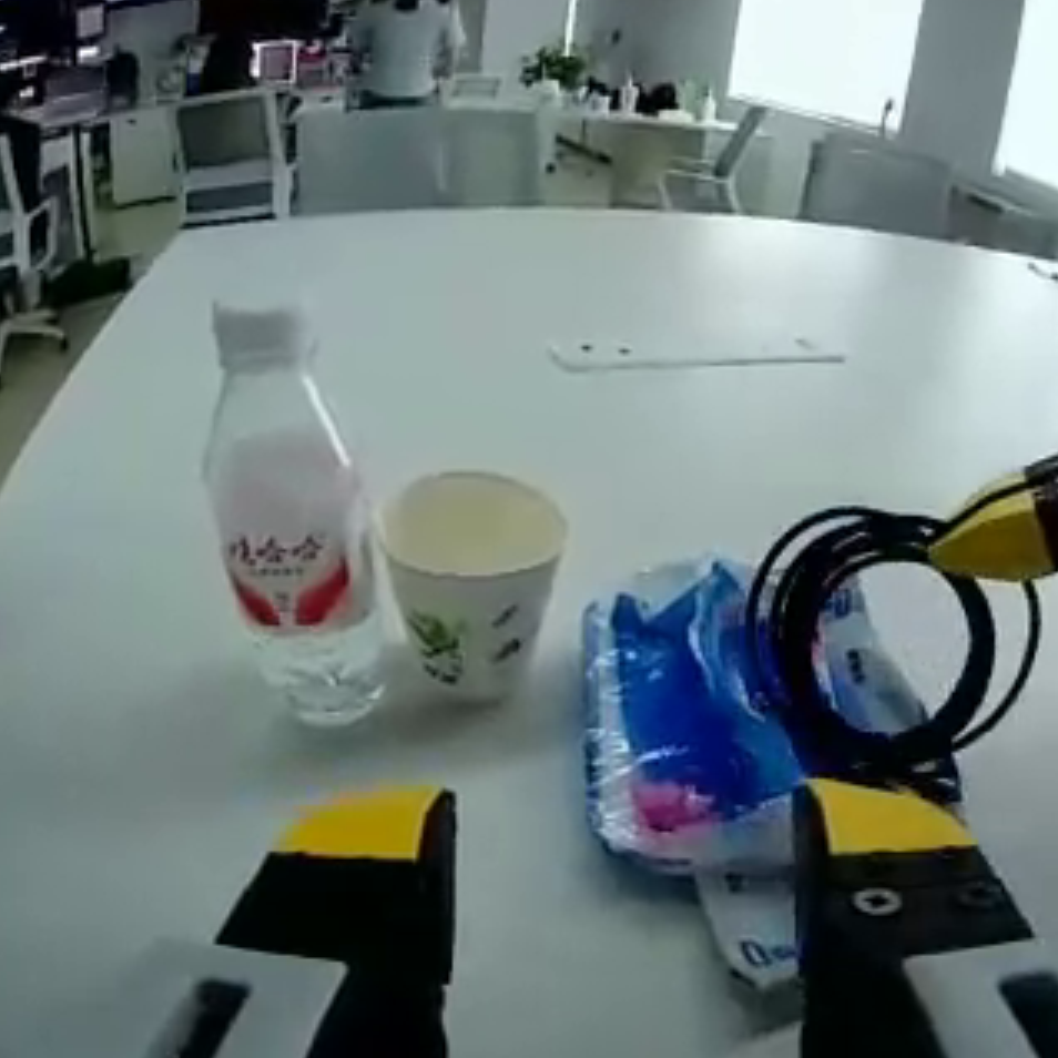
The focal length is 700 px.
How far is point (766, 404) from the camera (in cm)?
56.5
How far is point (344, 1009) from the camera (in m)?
0.055
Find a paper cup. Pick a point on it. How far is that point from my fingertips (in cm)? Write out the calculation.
Where the fingertips would meet: pixel (613, 757), depth ≈ 12.4 cm
Paper cup: pixel (477, 540), depth ≈ 28.5 cm
Ahead = object depth - fingertip depth = 28.5 - 12.4 = 16.1 cm
Right of the fingertips ≈ -5.9 cm
Down from the fingertips ≈ -2.8 cm
Total distance = sqrt(ahead^2 + right^2 + down^2) = sqrt(16.1^2 + (-5.9)^2 + (-2.8)^2) = 17.4 cm
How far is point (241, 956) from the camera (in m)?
0.060
